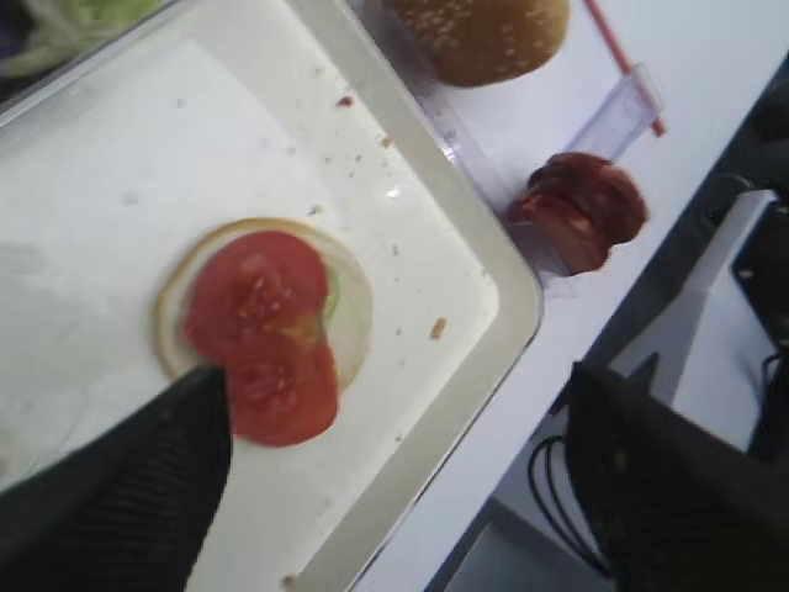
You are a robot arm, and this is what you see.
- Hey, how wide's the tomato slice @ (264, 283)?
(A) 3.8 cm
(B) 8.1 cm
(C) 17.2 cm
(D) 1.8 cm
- (A) 3.8 cm
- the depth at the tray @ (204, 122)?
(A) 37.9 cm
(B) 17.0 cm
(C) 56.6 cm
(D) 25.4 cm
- (D) 25.4 cm
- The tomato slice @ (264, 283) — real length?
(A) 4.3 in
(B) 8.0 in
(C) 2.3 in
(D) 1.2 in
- (C) 2.3 in
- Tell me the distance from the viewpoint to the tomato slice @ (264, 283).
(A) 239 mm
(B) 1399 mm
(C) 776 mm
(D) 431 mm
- (A) 239 mm
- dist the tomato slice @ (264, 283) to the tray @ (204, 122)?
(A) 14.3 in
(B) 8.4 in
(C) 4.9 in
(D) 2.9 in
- (D) 2.9 in
